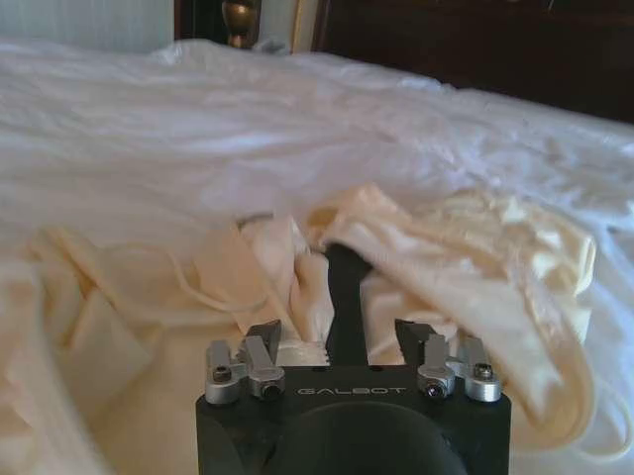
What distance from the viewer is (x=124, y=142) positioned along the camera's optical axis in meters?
0.544

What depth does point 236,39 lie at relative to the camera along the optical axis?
2436 millimetres

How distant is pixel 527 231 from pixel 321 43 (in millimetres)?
2189

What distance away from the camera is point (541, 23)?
147.2 centimetres

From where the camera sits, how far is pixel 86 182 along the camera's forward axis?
0.413 m

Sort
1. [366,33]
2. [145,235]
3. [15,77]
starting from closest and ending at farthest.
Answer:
[145,235], [15,77], [366,33]

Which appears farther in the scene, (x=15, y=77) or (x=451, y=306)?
(x=15, y=77)

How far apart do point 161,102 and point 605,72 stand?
1497 millimetres

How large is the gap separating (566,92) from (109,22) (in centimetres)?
323.7

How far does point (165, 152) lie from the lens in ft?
1.796

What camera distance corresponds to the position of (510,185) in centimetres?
64.3

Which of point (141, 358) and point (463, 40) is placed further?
point (463, 40)

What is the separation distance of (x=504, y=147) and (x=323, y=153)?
383 millimetres

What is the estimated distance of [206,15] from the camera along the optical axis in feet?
10.949

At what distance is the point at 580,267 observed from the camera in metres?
0.336

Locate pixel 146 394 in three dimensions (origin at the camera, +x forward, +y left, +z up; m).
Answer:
(0.211, 0.094, -0.083)

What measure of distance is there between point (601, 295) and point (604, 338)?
7.9cm

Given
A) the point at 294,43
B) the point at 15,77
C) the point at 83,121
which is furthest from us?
the point at 294,43

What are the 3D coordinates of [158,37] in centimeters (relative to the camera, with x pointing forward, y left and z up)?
(332.2, 138.5, 177.0)

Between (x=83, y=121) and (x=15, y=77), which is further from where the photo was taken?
(x=15, y=77)

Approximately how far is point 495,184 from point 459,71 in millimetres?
1317

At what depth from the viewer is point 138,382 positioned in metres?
0.211

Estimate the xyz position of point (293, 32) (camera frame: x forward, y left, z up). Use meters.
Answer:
(2.407, 0.159, 1.309)
